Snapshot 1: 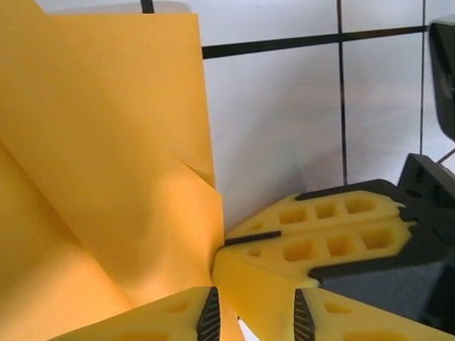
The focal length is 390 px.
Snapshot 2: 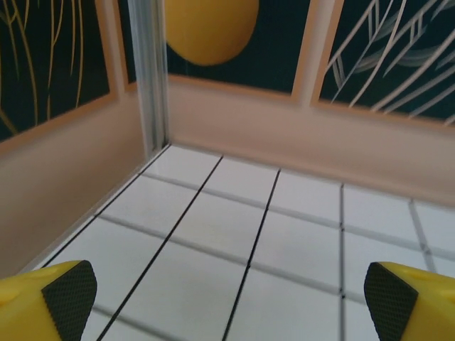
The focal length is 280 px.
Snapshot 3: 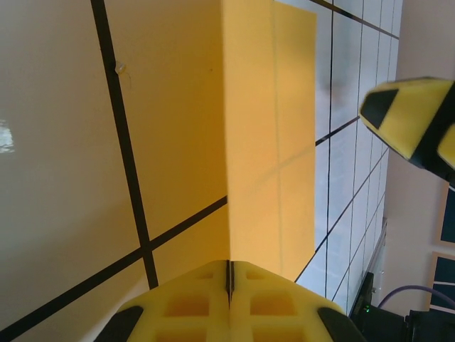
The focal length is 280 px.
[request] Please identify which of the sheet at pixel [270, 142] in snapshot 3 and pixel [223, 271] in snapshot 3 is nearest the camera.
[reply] Pixel [223, 271] in snapshot 3.
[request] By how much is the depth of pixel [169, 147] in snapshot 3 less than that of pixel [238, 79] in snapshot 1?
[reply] 3.7 cm.
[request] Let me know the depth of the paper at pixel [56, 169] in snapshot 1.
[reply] 9.7 cm.
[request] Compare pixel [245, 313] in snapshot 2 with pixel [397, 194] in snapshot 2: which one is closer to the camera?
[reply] Pixel [245, 313] in snapshot 2.
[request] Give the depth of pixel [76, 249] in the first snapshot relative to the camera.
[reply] 10.6 cm.
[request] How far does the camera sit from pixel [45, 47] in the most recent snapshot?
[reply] 6.6 cm.
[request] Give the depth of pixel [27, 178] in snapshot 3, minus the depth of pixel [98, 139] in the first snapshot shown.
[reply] -3.7 cm.
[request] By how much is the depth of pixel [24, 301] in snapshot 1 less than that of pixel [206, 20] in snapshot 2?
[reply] 32.0 cm.
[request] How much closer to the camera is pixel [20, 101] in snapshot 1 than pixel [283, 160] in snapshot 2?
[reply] 40.6 cm.
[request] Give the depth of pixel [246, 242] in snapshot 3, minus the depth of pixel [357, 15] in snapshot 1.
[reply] -3.1 cm.
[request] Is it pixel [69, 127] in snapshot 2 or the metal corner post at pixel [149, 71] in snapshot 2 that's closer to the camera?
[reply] Pixel [69, 127] in snapshot 2.
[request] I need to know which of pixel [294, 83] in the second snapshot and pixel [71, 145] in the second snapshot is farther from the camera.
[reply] Pixel [294, 83] in the second snapshot.
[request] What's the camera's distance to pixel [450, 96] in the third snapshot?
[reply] 18.2 cm.
